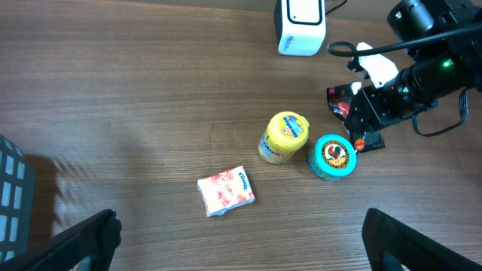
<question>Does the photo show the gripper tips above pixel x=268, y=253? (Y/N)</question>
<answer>Y</answer>
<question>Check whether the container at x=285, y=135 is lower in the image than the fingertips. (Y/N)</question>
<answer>N</answer>
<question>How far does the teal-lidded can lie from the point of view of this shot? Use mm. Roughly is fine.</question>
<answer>~394 millimetres</answer>
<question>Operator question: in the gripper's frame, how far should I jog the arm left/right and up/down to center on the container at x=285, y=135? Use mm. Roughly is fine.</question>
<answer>59 millimetres right, 73 millimetres down</answer>
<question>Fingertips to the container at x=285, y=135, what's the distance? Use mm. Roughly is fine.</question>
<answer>~244 millimetres</answer>
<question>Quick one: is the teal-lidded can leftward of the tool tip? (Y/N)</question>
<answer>N</answer>
